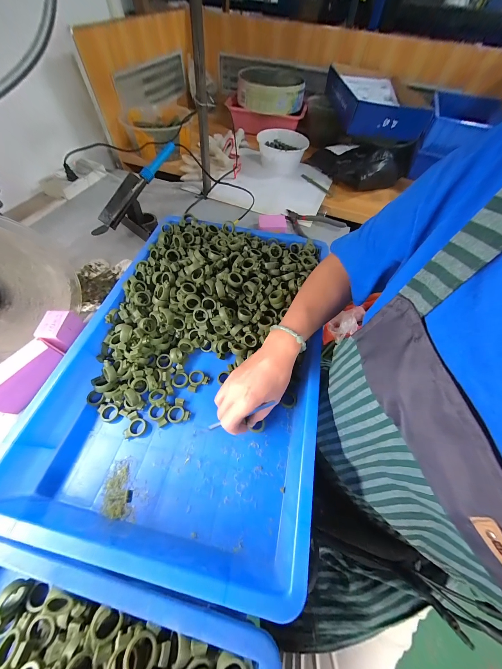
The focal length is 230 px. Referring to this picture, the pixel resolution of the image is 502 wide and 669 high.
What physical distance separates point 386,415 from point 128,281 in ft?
1.430

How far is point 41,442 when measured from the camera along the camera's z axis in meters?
0.310

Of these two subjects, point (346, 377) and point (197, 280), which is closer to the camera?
point (346, 377)

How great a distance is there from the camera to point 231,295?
390 mm

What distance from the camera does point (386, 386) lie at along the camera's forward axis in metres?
0.225

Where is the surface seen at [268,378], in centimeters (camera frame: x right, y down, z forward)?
(2.3, 5.6, 29.3)

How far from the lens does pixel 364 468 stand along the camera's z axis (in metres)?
0.297

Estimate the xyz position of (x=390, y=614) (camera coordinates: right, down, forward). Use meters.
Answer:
(0.213, 0.429, 0.347)

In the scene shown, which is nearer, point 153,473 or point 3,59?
point 153,473

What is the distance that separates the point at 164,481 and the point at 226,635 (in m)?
0.167

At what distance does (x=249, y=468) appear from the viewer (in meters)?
0.331

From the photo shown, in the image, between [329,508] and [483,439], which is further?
[329,508]

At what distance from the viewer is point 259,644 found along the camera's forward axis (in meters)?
0.203

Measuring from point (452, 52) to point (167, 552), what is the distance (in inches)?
58.26

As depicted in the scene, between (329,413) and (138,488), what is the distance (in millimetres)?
288

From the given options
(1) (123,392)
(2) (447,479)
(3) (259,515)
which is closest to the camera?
(2) (447,479)

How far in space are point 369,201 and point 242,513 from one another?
2.873ft

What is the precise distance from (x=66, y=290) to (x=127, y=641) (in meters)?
0.490

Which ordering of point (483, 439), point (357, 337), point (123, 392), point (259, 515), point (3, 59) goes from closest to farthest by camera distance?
point (483, 439) < point (357, 337) < point (259, 515) < point (123, 392) < point (3, 59)

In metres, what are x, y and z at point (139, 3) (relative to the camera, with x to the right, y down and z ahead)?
(-0.420, -1.251, 0.857)

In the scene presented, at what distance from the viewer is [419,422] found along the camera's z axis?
19.8 centimetres

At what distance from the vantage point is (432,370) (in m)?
0.187

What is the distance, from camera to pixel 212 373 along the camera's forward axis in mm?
401
